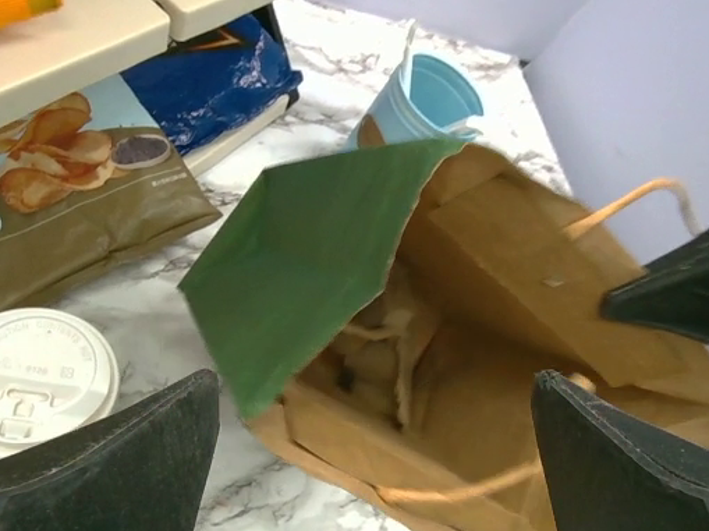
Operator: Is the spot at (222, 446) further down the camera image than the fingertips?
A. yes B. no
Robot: A.
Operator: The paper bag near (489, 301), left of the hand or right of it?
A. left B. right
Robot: B.
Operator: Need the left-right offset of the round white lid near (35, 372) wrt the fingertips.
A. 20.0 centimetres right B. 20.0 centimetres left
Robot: B.
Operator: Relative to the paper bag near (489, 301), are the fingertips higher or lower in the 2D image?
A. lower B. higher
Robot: A.
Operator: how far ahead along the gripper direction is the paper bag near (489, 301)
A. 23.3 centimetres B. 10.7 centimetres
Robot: B.
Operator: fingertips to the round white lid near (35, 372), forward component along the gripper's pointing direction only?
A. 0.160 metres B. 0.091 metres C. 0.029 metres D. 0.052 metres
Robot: B.
